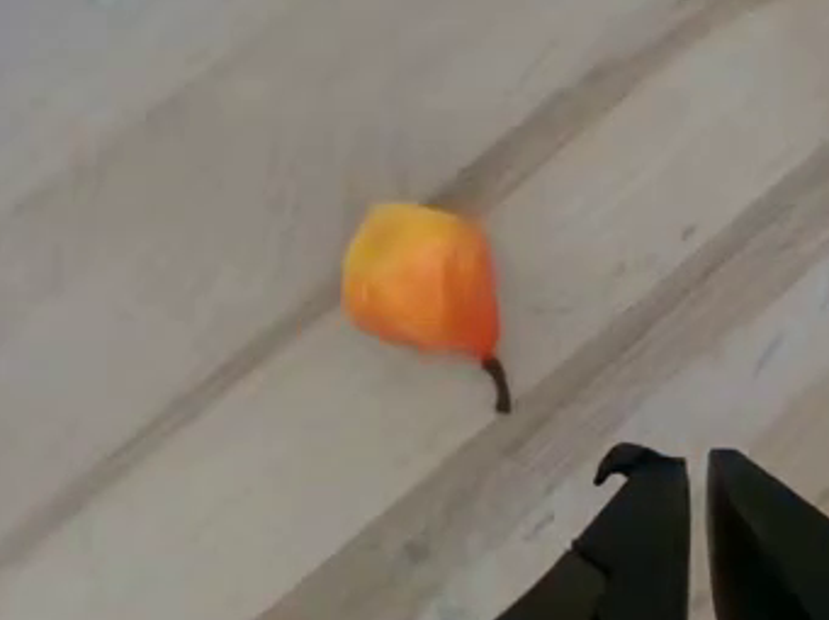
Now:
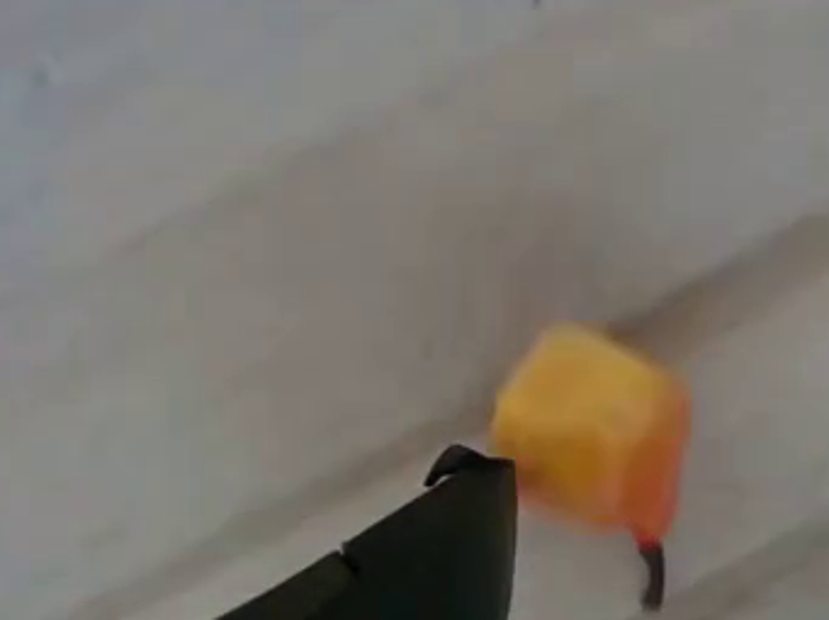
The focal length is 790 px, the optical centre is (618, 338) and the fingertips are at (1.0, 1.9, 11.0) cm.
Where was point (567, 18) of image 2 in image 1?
out of view
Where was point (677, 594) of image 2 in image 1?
[522, 398]
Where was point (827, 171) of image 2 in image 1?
[563, 56]
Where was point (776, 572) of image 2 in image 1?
[595, 368]
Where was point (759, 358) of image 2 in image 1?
[544, 205]
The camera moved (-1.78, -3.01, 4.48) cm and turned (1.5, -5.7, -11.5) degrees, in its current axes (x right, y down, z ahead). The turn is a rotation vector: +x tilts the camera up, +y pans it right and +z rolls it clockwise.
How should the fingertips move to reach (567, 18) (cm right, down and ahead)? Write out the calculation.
In image 1: out of view, so can't triangulate
Depth ≈ 12.8 cm
Right of the camera = (x - centre x) × depth / focal length = (567 - 618) × 12.8 / 790 = -0.8 cm
Down from the camera = (y - centre y) × depth / focal length = (18 - 338) × 12.8 / 790 = -5.2 cm
From the fingertips = (right, down, depth) - fingertips = (-0.8, -5.2, 12.8) - (1.0, 1.9, 11.0) = (-1.8, -7.1, 1.8) cm
Between the fingers? no
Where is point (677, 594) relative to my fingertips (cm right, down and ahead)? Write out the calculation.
In image 1: (522, 398)
Lens distortion: small
With the camera's turn undone = (522, 398) rotated by (-1.5, 5.7, 11.5) degrees = (588, 406)
Disparity in y = 406 - 594 = -188 px
Pixels from centre = 406 - 338 = 68 px
Depth = (focal length × move down - pixels from centre × move ahead) / disparity = (790 × (-3.01) - 68 × 4.48) / (-188) = (-2377.9 - 304.64) / (-188) = -2682.54 / (-188) = 14.3 cm
Right of the camera = (x - centre x) × depth / focal length = (677 - 618) × 14.3 / 790 = 1.1 cm
Down from the camera = (y - centre y) × depth / focal length = (594 - 338) × 14.3 / 790 = 4.6 cm
From the fingertips = (right, down, depth) - fingertips = (1.1, 4.6, 14.3) - (1.0, 1.9, 11.0) = (0.1, 2.7, 3.3) cm
Between the fingers? no
